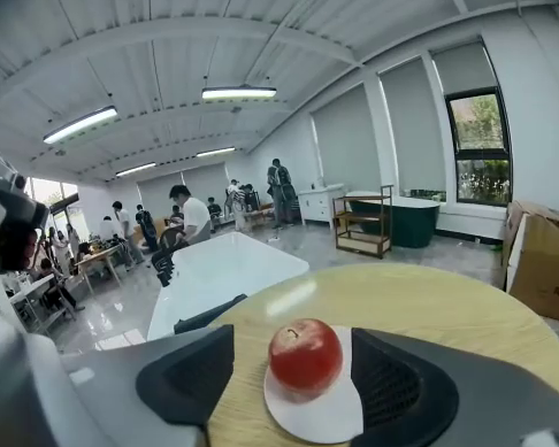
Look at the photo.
> I want to know how far the point at (445, 237) is from the camera.
Options: 11 feet | 2 feet | 6 feet | 3 feet
6 feet
> Assess if the point at (442, 295) is at a larger distance from the camera than the point at (272, 97).
Options: No | Yes
No
> Determine the additional camera distance of the point at (309, 83) over the point at (450, 223).
Options: 13 feet | 23 feet | 4 feet | 7 feet
4 feet
> What's the 3D distance the point at (309, 83) to the point at (442, 295)?
Options: 51 feet | 7 feet | 26 feet | 13 feet
13 feet
> Tell me the distance between the camera and the point at (198, 138).
Options: 24 feet | 15 feet
15 feet
